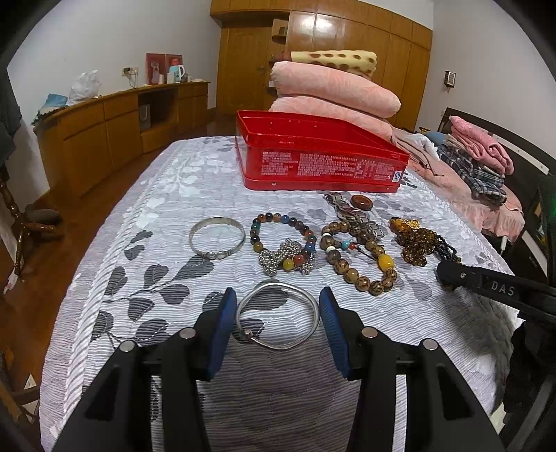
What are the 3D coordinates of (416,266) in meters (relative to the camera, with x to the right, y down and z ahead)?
(0.137, 0.030, 0.179)

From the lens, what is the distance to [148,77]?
60.47 inches

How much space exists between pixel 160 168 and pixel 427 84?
3940 millimetres

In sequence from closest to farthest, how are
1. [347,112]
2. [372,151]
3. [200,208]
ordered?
1. [200,208]
2. [372,151]
3. [347,112]

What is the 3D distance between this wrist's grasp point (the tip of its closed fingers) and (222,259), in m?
0.06

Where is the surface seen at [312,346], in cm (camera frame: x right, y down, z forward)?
(2.1, 6.5, 11.5)

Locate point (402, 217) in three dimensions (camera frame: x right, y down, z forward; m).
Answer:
(0.167, -0.026, 0.250)

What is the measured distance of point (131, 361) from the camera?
5.1 cm

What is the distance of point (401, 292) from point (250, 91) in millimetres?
4053

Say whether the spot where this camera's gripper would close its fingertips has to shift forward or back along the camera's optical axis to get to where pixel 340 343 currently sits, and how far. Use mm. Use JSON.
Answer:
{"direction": "back", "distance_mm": 55}

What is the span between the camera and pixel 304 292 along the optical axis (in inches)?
5.68

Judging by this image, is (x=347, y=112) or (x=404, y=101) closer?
(x=347, y=112)

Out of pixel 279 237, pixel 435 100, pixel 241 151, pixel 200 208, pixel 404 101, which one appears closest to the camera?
pixel 279 237

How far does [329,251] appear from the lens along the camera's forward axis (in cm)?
17.2

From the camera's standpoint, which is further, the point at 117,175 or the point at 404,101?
the point at 404,101

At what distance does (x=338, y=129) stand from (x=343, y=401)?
49.6 centimetres

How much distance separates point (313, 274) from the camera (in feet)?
0.53

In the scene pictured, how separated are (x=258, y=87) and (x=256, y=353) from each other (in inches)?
159.62

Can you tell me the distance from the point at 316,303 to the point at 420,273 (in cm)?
11.7

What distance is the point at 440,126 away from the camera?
190.6 cm

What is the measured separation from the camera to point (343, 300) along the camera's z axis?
0.14 meters

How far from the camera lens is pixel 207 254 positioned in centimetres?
15.9

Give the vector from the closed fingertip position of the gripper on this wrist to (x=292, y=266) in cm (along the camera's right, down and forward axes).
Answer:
(1.0, -1.3, 2.5)

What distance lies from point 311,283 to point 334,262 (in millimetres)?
29

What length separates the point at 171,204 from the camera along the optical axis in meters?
0.21

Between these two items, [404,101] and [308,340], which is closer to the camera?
[308,340]

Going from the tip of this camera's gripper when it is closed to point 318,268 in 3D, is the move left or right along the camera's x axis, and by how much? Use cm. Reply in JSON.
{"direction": "right", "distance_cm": 3.2}
